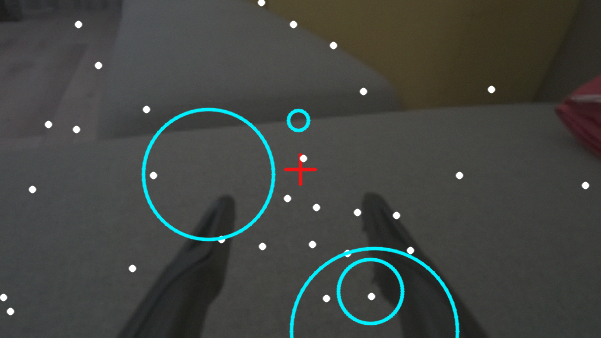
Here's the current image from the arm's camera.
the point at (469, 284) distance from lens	192 mm
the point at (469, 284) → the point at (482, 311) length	18 mm
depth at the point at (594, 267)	212 mm
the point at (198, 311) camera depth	72 mm
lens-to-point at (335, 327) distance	164 mm
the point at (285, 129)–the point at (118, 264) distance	229 mm
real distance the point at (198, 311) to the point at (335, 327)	112 mm
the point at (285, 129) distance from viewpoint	369 mm
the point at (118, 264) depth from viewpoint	185 mm
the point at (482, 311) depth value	178 mm
